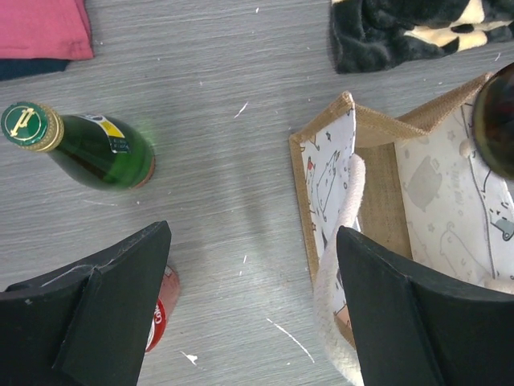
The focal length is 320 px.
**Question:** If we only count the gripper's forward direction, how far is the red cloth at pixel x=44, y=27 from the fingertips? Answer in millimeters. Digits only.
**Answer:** 248

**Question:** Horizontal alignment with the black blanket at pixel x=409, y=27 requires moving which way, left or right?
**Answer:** right

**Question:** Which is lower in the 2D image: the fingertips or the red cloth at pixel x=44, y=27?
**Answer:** the fingertips

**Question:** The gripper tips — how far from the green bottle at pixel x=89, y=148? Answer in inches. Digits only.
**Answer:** 5.6

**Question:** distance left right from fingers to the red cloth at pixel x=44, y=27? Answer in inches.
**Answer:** left: 8.5

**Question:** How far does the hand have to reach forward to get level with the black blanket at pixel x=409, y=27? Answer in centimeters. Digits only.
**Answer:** 31.2

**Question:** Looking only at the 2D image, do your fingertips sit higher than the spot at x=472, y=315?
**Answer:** yes

